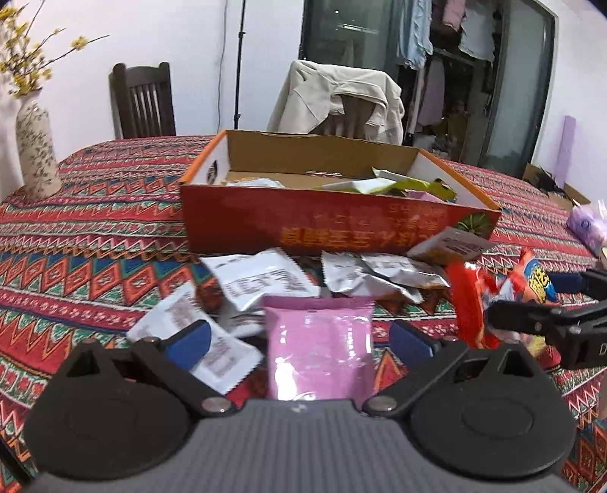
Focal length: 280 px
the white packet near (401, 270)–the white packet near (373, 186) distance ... 8cm
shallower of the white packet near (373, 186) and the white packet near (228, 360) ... The white packet near (228, 360)
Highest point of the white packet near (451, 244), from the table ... 6cm
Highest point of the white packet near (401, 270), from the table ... 3cm
